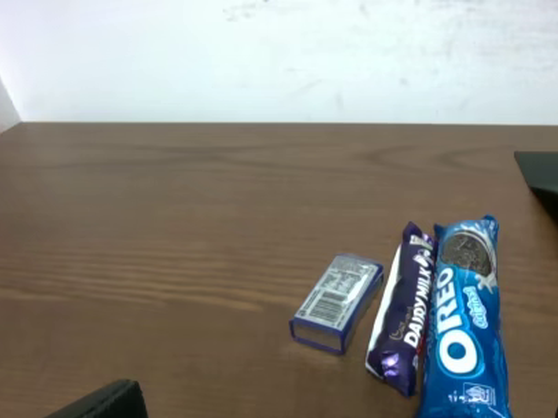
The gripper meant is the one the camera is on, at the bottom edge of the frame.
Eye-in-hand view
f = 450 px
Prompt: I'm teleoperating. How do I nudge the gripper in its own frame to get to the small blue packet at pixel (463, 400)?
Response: right by 6.2 cm / down by 10.1 cm / forward by 10.3 cm

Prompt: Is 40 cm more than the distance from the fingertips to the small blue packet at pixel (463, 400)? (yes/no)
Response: yes

